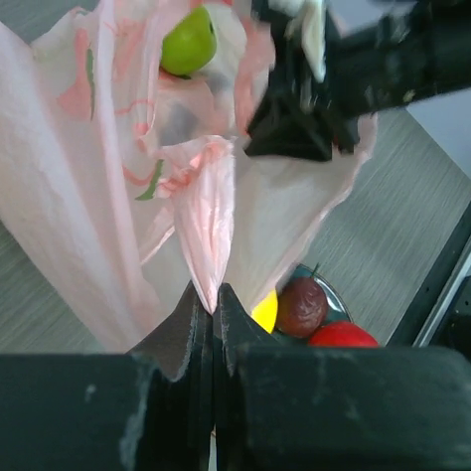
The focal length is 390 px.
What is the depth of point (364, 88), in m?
0.245
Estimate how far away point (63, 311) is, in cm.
38.3
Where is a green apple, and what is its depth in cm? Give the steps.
Pixel: (189, 49)
Edge pixels: (165, 70), (211, 24)
Apparent size = sqrt((211 - 165)^2 + (70 - 24)^2) = 65 px
Real size: about 7.1 cm
Depth = focal length * real size / apparent size = 390 * 7.1 / 65 = 42.6 cm
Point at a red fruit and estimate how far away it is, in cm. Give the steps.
Pixel: (303, 307)
Edge pixels: (279, 329), (321, 287)
Apparent size = sqrt((321 - 279)^2 + (329 - 287)^2) = 59 px
Real size: about 6.4 cm
Depth = focal length * real size / apparent size = 390 * 6.4 / 59 = 42.3 cm
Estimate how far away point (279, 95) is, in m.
0.247
